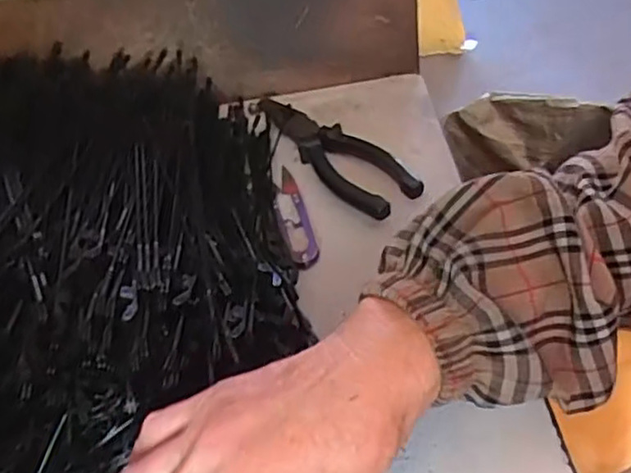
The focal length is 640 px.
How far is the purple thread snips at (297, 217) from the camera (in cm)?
43.7
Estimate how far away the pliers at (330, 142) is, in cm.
48.0
